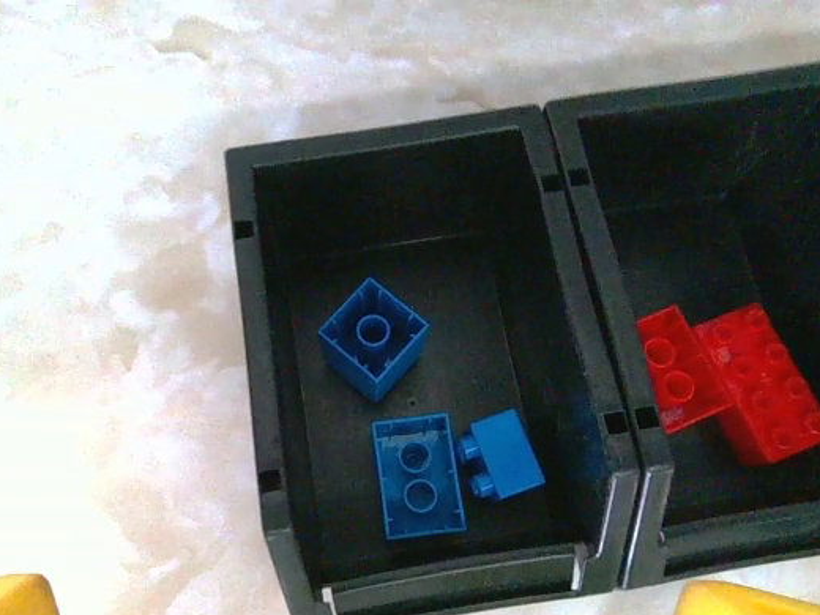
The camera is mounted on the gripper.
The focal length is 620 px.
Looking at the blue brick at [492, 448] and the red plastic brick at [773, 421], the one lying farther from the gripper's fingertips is the red plastic brick.
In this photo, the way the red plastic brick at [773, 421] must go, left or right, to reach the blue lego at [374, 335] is left.
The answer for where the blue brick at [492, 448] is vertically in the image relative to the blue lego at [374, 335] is down.
